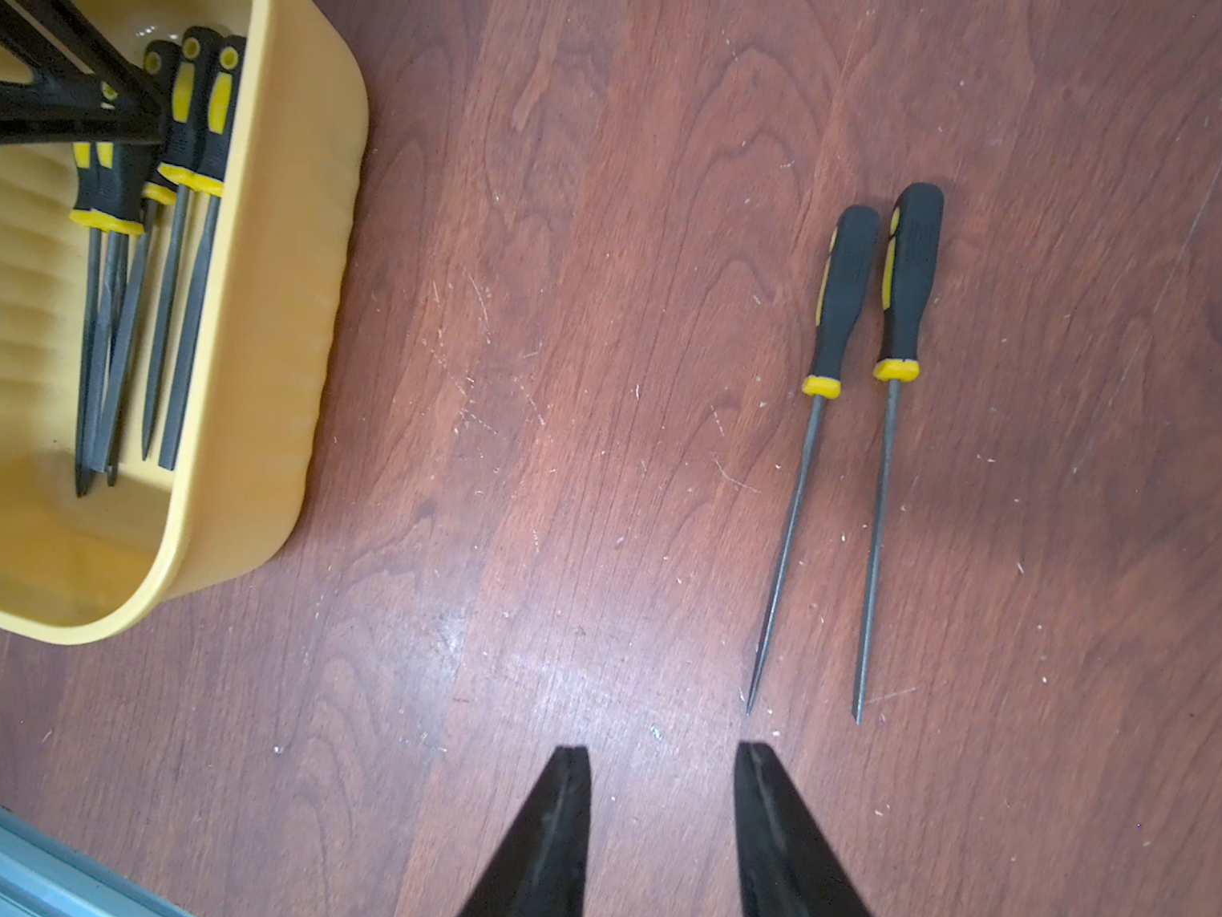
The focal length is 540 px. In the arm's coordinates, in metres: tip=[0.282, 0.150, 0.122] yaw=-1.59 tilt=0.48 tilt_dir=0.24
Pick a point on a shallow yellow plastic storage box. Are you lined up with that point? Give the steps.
Shallow yellow plastic storage box: at (47, 563)
Spot straight below the gripper: (709, 614)
Error right in the image ≈ -0.265 m
Error up in the image ≈ 0.014 m
Image right, in the arm's axes = (cos(yaw), sin(yaw)) = (cos(-1.59), sin(-1.59)) = (-0.019, -1.000)
Image up, in the arm's axes = (-sin(yaw), cos(yaw)) = (1.000, -0.019)
Move = error right × image right + error up × image up = -0.265 × (-0.019, -1.000) + 0.014 × (1.000, -0.019) = (0.019, 0.265) m
New position = tip + move = (0.282, 0.150) + (0.019, 0.265) = (0.301, 0.415) m
Distance to move = √(0.019² + 0.265²) = 0.266 m
Lined up (within 0.02 m)? 0.266 ≥ 0.02, so no
